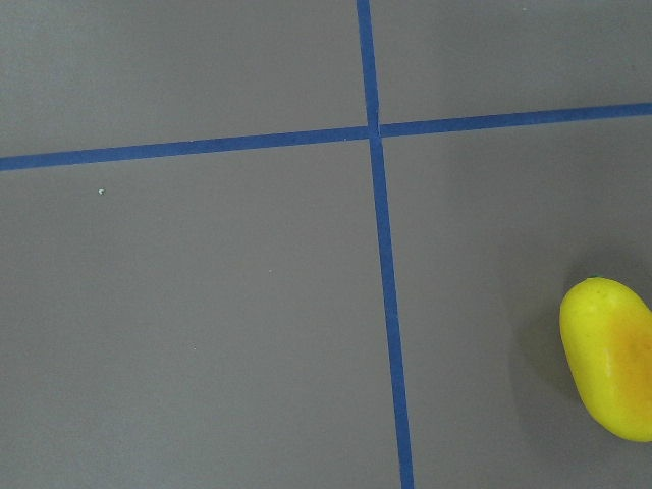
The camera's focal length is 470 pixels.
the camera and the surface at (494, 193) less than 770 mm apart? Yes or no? yes
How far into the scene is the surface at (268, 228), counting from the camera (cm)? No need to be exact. 36 cm
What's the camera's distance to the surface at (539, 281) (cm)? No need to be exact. 36 cm
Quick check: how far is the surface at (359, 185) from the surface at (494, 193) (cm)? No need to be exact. 10 cm
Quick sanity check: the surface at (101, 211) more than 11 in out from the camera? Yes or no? yes
